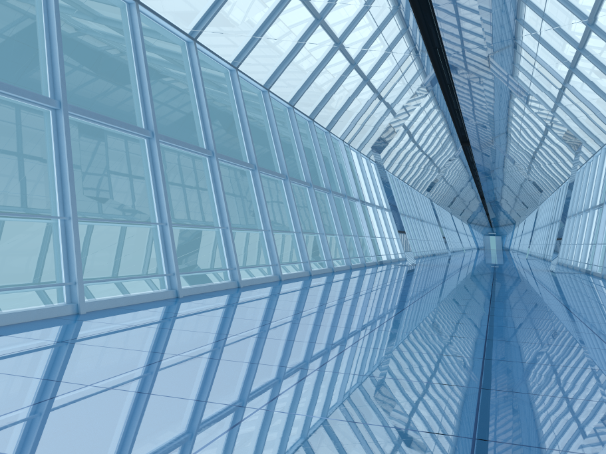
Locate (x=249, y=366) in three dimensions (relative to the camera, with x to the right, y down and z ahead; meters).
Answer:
(-0.35, 0.86, 4.11)

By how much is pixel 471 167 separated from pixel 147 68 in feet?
55.4

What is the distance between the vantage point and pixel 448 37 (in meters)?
7.61

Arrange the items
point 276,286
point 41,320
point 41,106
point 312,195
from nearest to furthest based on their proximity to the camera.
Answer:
point 41,320 < point 41,106 < point 276,286 < point 312,195

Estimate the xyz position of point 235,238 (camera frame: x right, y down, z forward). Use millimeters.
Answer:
(-3721, 588, 32784)

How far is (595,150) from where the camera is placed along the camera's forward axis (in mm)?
19692

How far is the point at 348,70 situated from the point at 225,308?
5.30 meters

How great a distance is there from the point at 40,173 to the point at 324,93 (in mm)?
38239

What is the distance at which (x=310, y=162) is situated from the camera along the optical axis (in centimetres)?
3407

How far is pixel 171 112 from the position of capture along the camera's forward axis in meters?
39.5

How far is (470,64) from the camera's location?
903 cm

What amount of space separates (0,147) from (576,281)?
1783 inches

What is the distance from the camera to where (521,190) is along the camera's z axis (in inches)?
1389

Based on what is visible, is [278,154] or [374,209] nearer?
[278,154]

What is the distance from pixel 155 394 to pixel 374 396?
3.86 ft

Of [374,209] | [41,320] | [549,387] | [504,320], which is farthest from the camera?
[374,209]

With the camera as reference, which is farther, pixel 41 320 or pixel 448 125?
pixel 448 125

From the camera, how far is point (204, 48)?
35.9 feet

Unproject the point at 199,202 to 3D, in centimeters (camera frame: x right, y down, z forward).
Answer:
(-629, -148, 3545)

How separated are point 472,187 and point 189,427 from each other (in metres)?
28.8

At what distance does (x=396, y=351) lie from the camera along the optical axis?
15.9 ft

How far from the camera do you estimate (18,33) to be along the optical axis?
4687 cm

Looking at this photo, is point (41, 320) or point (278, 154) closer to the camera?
point (41, 320)
